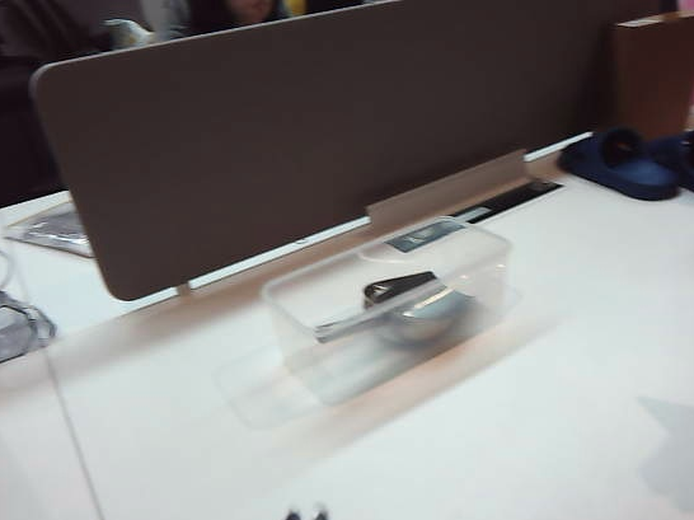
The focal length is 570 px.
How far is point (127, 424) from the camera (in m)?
0.629
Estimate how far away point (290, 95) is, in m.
0.808
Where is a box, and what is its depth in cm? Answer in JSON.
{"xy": [383, 305], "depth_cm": 59.5}
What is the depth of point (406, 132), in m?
0.951
